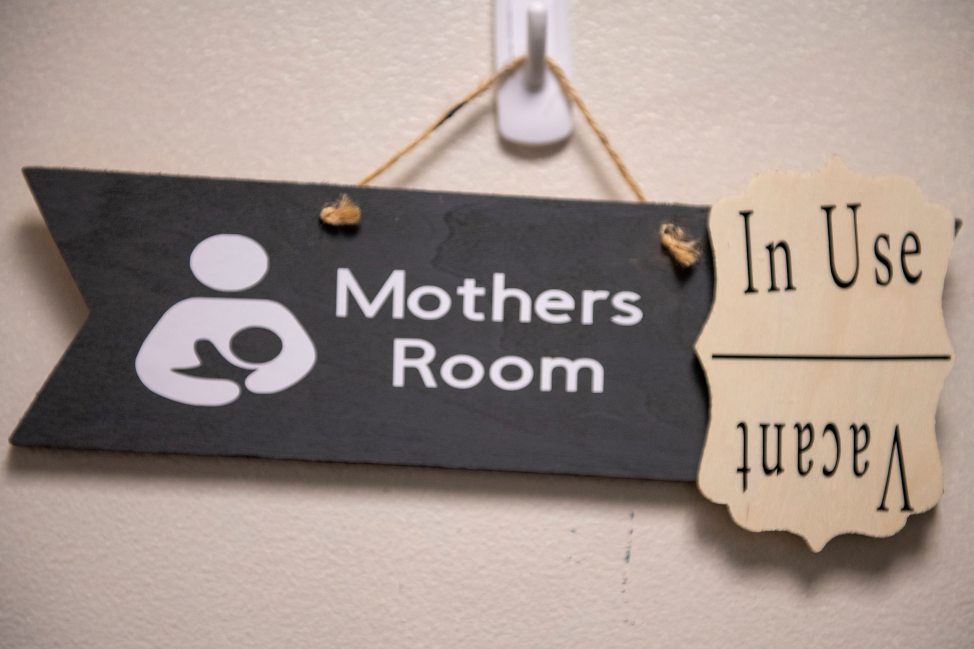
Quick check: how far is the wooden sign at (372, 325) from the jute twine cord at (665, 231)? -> 9.5cm.
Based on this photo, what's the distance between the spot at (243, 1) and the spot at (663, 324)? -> 17.1cm.
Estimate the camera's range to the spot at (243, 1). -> 23.4cm.
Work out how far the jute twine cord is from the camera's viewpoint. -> 22.2cm.
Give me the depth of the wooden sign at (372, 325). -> 22.2cm.
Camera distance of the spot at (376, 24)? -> 23.4cm.
